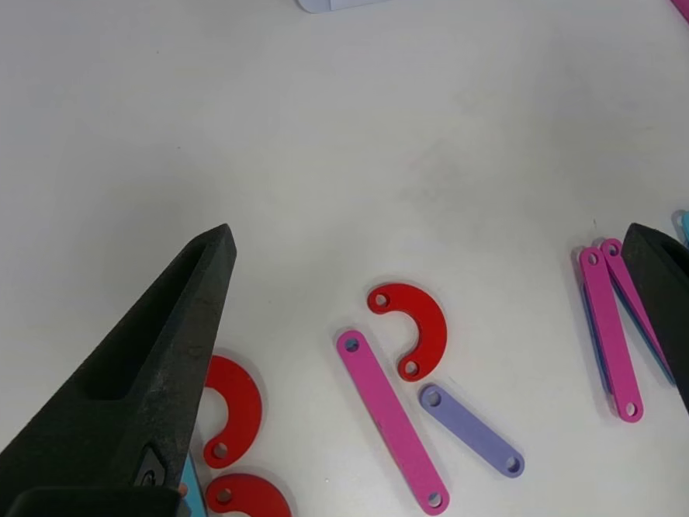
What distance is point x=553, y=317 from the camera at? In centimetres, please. 35.9
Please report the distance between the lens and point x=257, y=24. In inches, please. 15.4
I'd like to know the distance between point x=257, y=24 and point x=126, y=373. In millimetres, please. 367
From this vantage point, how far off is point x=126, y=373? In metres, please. 0.083
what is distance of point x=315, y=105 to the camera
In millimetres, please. 379
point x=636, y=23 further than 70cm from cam no
